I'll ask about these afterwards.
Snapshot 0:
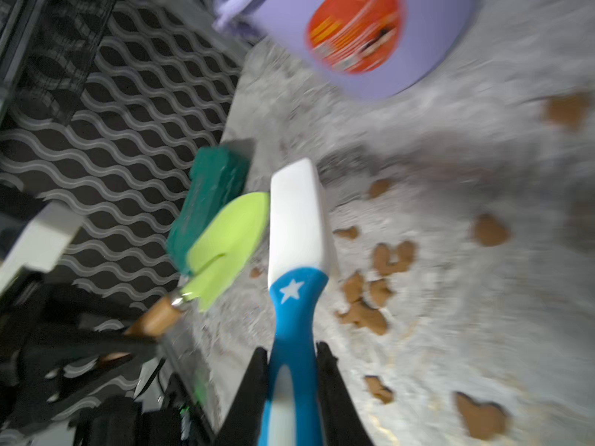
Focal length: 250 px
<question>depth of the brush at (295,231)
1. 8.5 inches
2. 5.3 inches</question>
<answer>2.</answer>
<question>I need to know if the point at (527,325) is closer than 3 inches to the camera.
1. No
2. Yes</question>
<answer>1.</answer>
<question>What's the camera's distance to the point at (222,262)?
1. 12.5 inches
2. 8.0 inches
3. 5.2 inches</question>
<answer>2.</answer>
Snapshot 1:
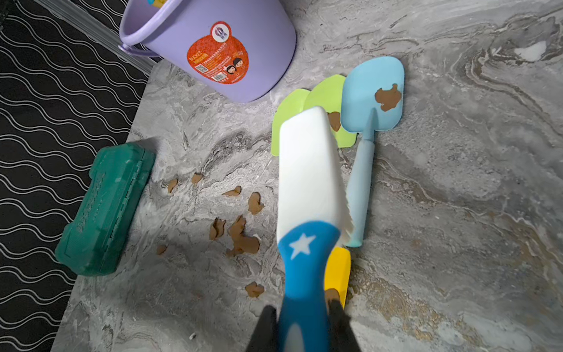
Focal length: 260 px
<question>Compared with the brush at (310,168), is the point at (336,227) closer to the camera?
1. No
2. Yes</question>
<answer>2.</answer>
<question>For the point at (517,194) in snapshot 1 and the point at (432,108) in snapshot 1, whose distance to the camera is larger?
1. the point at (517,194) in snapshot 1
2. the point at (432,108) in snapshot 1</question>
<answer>2.</answer>
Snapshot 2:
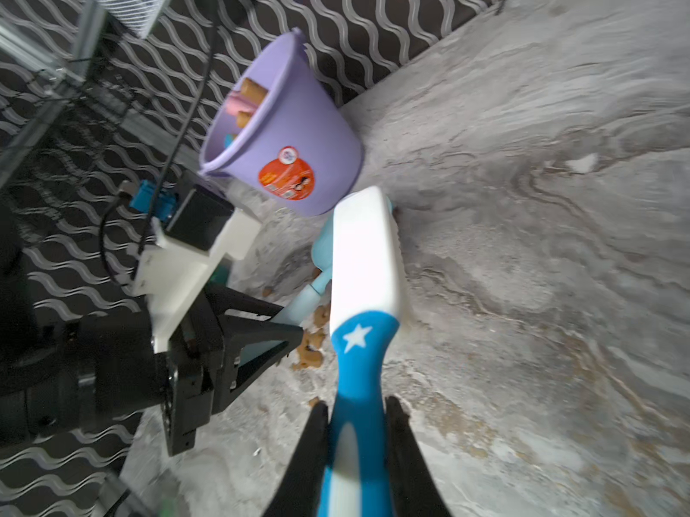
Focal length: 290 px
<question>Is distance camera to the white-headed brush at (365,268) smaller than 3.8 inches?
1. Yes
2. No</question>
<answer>2.</answer>
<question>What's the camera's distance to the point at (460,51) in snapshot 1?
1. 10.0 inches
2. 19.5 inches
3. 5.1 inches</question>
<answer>1.</answer>
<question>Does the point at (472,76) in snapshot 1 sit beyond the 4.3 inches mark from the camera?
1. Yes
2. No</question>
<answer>1.</answer>
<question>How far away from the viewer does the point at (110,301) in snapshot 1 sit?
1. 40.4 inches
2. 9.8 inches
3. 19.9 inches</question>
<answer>3.</answer>
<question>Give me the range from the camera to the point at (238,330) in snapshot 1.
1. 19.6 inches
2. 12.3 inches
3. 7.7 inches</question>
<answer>2.</answer>
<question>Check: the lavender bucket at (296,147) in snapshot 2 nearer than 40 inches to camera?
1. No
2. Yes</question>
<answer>2.</answer>
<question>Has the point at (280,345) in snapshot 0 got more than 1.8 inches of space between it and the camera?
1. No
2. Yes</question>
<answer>2.</answer>
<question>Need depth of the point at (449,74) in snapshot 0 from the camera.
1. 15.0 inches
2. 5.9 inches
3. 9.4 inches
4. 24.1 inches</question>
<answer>3.</answer>
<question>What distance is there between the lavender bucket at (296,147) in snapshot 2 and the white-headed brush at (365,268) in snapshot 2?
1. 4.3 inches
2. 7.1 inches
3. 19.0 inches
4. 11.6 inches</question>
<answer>4.</answer>
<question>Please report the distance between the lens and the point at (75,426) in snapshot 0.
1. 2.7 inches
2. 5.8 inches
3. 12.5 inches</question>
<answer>3.</answer>
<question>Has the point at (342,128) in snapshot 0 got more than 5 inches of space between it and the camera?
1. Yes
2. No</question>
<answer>1.</answer>
